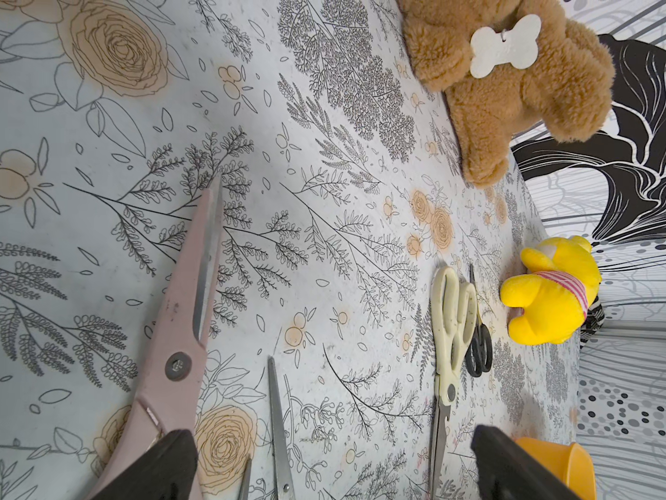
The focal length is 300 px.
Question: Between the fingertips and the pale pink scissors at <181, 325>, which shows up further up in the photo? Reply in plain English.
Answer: In the photo, the pale pink scissors at <181, 325> appears further up.

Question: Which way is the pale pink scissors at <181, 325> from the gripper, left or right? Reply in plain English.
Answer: In the photo, the pale pink scissors at <181, 325> are found to the left of the gripper.

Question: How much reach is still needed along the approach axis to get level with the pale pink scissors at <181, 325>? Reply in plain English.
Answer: The fingertips would draw level with the pale pink scissors at <181, 325> after a forward move of 4.8 centimetres.

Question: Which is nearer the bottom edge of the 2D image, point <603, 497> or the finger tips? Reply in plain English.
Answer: Point <603, 497> is closer to the bottom edge than the finger tips.

